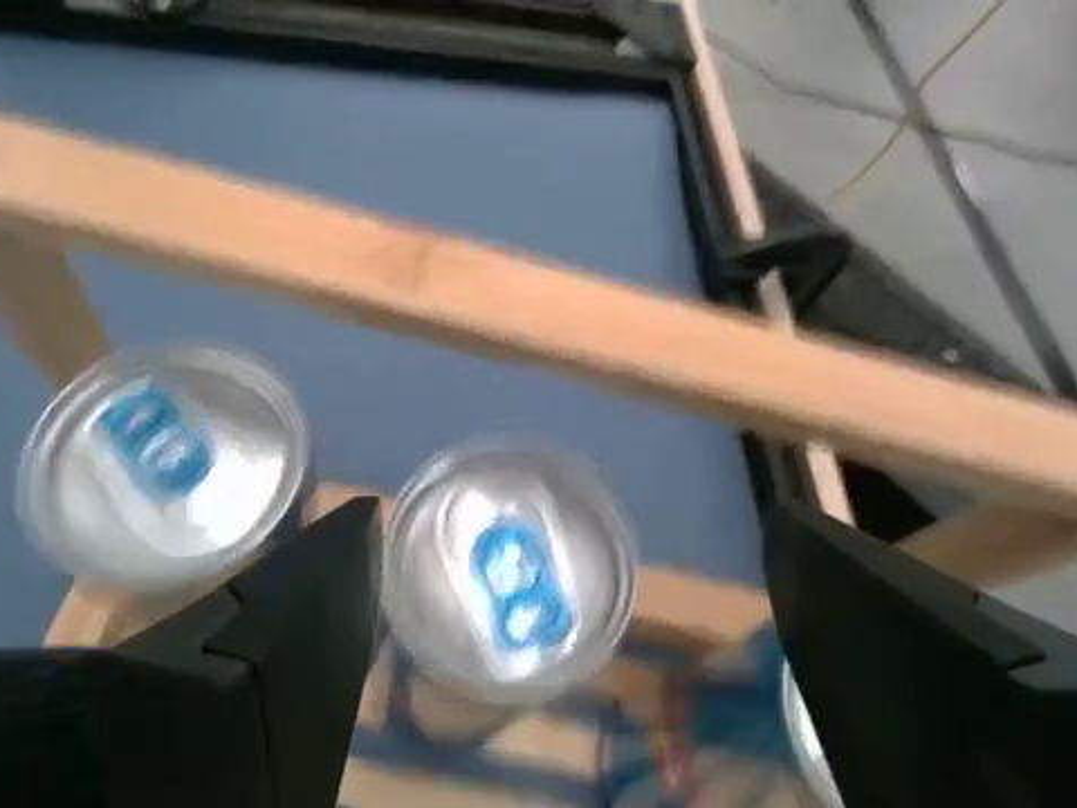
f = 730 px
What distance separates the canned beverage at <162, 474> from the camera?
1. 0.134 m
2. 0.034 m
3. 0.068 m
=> 1. 0.134 m
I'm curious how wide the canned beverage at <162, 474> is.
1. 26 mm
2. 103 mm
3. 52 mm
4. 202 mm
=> 3. 52 mm
